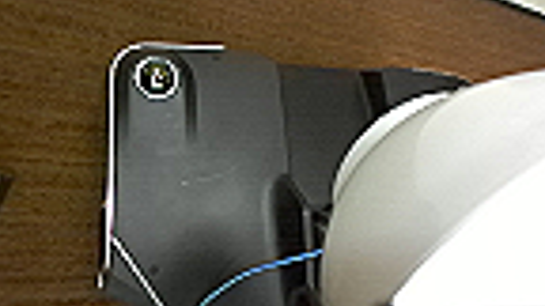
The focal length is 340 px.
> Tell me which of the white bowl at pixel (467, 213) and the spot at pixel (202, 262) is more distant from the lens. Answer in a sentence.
It's the spot at pixel (202, 262).
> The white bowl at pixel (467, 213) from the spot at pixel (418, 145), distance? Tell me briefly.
About 4.9 cm.
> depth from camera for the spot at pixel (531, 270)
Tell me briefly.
Around 9.7 cm.
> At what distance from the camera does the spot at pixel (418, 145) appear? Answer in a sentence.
Its depth is about 14.8 cm.
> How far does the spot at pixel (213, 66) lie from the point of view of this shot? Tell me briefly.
Maybe 47.6 cm.
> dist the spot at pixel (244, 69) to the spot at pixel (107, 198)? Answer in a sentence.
My estimate is 24.7 cm.
